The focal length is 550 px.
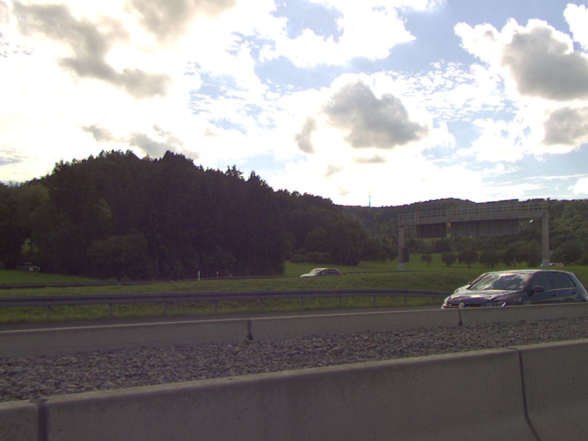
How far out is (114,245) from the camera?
71.5 metres

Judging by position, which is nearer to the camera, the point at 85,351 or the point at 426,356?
the point at 85,351

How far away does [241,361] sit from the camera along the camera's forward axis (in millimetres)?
4296

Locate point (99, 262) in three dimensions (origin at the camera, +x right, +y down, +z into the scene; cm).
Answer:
(-2723, 569, 7426)

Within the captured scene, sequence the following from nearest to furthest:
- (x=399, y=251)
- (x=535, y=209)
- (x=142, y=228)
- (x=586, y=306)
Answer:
(x=586, y=306), (x=535, y=209), (x=142, y=228), (x=399, y=251)

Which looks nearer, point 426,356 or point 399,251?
point 426,356

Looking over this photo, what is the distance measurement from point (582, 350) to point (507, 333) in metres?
1.50

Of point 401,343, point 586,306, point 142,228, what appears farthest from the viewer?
point 142,228

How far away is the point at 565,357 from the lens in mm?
4802

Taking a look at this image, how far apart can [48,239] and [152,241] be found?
1639 cm

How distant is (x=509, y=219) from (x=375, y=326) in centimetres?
6755

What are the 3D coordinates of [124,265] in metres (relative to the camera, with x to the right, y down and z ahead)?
(-22.84, 5.80, 71.65)

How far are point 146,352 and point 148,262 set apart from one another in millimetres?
70971

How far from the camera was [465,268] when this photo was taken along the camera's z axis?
4176 cm

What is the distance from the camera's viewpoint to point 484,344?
18.8 feet

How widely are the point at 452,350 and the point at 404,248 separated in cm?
7663

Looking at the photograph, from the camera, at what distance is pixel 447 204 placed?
76.1 m

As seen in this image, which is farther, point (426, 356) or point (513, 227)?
point (513, 227)

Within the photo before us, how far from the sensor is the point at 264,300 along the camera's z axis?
24846 mm

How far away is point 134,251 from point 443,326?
222 ft

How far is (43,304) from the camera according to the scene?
19491mm

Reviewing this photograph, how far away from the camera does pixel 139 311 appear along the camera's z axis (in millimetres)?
18132

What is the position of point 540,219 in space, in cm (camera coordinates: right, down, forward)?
(2747, 3, 6599)
